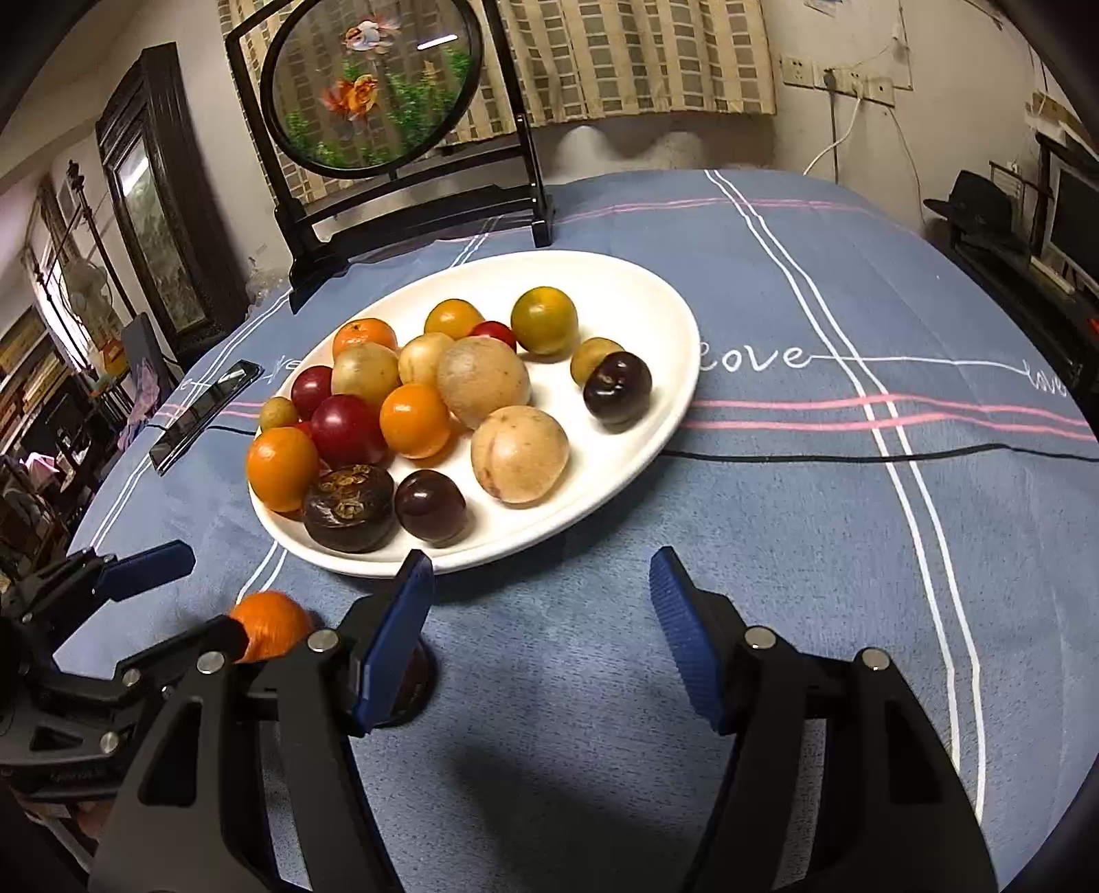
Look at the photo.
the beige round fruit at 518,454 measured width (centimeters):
3.7
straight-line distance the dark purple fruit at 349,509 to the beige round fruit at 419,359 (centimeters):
8.9
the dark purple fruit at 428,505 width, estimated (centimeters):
2.9
